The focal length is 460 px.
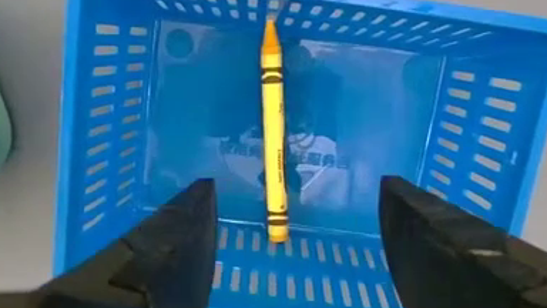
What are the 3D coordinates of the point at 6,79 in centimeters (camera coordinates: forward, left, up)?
(19.3, 11.5, 3.2)

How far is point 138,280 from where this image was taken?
0.202 ft

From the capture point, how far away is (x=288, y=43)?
19.1cm

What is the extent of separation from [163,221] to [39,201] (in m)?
0.152

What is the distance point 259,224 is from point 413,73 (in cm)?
9.3

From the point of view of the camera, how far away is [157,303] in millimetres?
62

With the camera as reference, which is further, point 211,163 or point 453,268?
point 211,163

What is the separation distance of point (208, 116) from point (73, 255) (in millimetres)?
77

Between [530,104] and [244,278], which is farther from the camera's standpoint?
[244,278]

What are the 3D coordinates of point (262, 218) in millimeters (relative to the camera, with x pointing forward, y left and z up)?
(207, 5, -29)

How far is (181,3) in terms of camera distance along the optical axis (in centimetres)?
16.3

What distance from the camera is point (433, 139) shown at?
19.9 centimetres

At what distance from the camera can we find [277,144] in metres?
0.188

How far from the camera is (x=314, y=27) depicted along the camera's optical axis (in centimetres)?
17.2

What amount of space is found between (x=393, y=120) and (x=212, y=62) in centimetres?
8.1

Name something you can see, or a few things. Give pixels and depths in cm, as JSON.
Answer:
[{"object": "blue slotted plastic basket", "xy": [107, 158], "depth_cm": 16.8}]

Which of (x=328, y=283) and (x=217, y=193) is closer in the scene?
(x=328, y=283)

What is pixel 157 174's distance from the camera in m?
0.203
